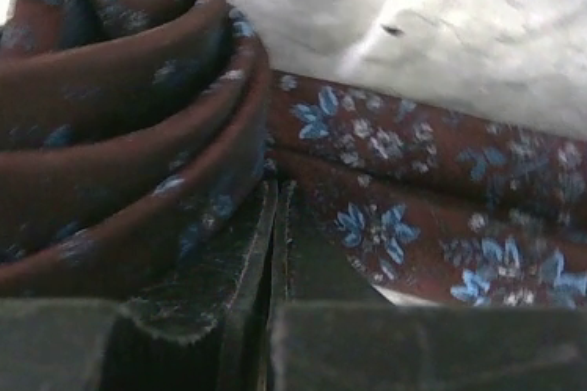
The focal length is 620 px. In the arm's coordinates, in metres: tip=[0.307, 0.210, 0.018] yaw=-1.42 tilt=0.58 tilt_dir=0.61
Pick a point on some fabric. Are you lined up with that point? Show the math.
Fabric: at (71, 148)
Going straight down, the gripper lands at: (286, 186)
Error right in the picture ≈ -0.009 m
Error up in the picture ≈ 0.037 m
Picture right, in the arm's axes = (cos(yaw), sin(yaw)) = (cos(-1.42), sin(-1.42)) = (0.150, -0.989)
Picture up, in the arm's axes = (-sin(yaw), cos(yaw)) = (0.989, 0.150)
Move = error right × picture right + error up × picture up = -0.009 × (0.150, -0.989) + 0.037 × (0.989, 0.150) = (0.035, 0.014) m
Target = tip + move = (0.307, 0.210) + (0.035, 0.014) = (0.342, 0.224) m
Distance to move = √(0.035² + 0.014²) = 0.038 m
Lined up (within 0.02 m)? 0.038 ≥ 0.02, so no
